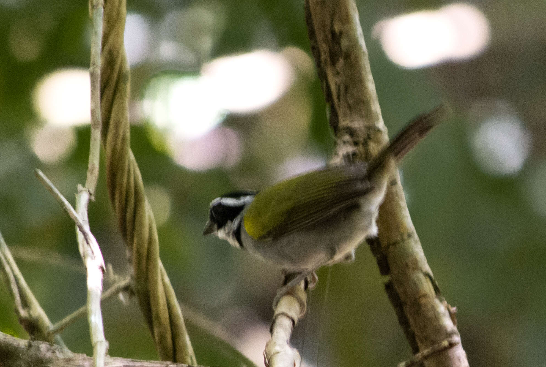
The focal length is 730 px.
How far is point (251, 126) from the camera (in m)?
0.555
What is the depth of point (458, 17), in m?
0.532
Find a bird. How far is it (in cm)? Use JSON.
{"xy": [314, 209], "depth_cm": 41.5}
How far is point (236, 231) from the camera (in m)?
0.458
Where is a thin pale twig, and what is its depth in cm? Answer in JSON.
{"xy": [84, 308], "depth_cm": 35.3}
